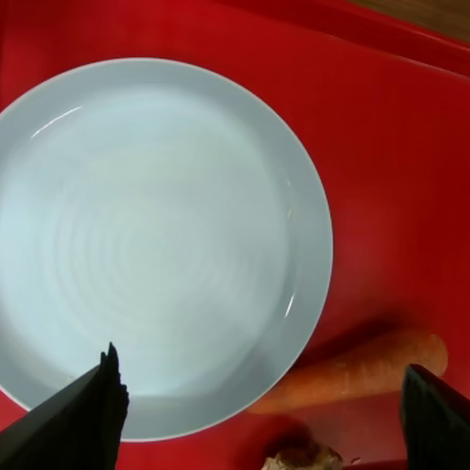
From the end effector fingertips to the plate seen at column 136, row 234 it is 0.14 m.
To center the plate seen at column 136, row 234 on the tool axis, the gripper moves 0.07 m left and 0.02 m down.
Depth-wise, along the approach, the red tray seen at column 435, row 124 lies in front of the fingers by 0.22 m.
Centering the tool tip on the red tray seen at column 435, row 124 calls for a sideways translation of 0.12 m right.
